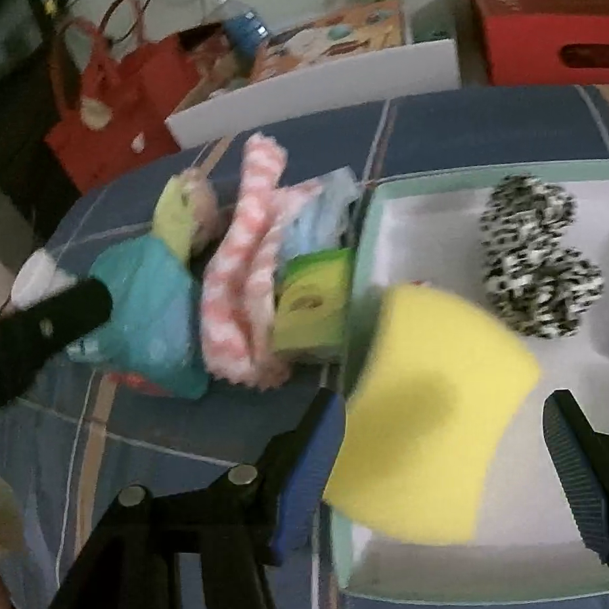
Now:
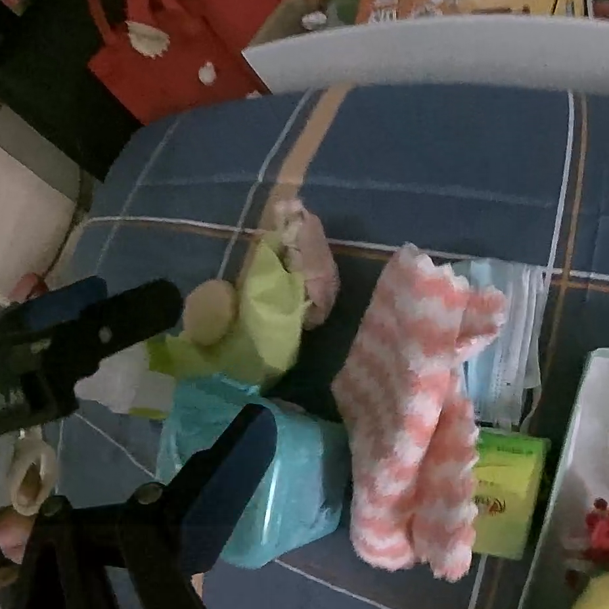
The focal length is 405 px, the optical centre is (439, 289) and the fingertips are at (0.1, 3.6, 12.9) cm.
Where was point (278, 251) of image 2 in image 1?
[180, 194]
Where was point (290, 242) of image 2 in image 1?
[188, 190]
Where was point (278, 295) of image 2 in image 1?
[178, 214]
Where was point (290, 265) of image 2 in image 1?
[187, 201]
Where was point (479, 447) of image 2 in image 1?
[301, 265]
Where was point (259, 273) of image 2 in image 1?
[166, 204]
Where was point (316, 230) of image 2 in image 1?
[207, 185]
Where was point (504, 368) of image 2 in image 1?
[326, 228]
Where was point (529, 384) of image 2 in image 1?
[342, 230]
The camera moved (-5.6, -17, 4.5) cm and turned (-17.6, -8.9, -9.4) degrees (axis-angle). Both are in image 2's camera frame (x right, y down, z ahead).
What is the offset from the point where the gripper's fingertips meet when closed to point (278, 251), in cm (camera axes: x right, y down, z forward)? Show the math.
Same point in image 1: (180, 194)
Lens distortion: too large to triangulate
Estimated depth ~ 22.2 cm
Right of the camera ~ -9.4 cm
Down from the camera ~ -2.2 cm
From the fingertips = (right, down, depth) - fingertips = (-9.4, -2.2, 22.2) - (0.1, 3.6, 12.9) = (-9.5, -5.8, 9.3) cm
Would the fingertips close on that exact spot? no
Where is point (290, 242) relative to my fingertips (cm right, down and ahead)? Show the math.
Same point in image 1: (188, 190)
Lens distortion: too large to triangulate
Estimated depth ~ 22.1 cm
Right of the camera ~ -8.6 cm
Down from the camera ~ -2.7 cm
From the fingertips = (right, down, depth) - fingertips = (-8.6, -2.7, 22.1) - (0.1, 3.6, 12.9) = (-8.7, -6.3, 9.2) cm
Would the fingertips close on that exact spot? no
